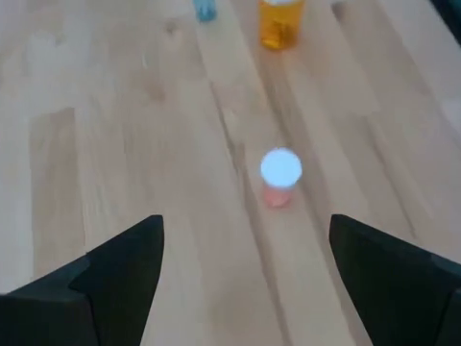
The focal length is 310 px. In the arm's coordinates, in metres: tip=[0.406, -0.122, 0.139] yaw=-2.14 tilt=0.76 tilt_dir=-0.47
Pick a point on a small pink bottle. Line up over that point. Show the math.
Small pink bottle: pixel (280, 178)
Where the gripper would land: (252, 274)
Offset right in the picture ≈ 0.021 m
Offset up in the picture ≈ 0.051 m
Picture right, in the arm's axes = (cos(yaw), sin(yaw)) = (cos(-2.14), sin(-2.14)) = (-0.539, -0.842)
Picture up, in the arm's axes = (-sin(yaw), cos(yaw)) = (0.842, -0.539)
Move = offset right × picture right + offset up × picture up = 0.021 × (-0.539, -0.842) + 0.051 × (0.842, -0.539) = (0.032, -0.045) m
Goal = tip + move = (0.406, -0.122) + (0.032, -0.045) = (0.438, -0.167) m
Length of the move = √(0.032² + (-0.045)²) = 0.055 m
Lined up already (within 0.02 m)? 0.055 ≥ 0.02, so no
